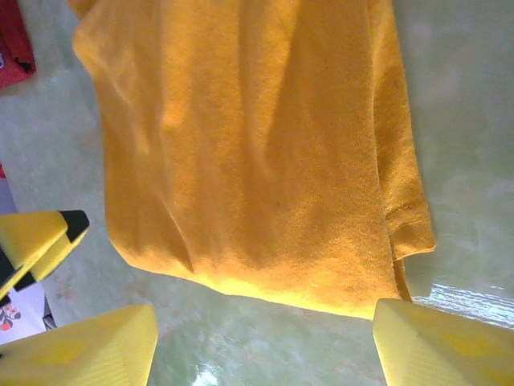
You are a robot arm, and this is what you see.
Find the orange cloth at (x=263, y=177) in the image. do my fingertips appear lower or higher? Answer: lower
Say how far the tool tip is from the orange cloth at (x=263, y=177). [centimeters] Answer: 6.9
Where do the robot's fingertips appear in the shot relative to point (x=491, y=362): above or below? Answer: above
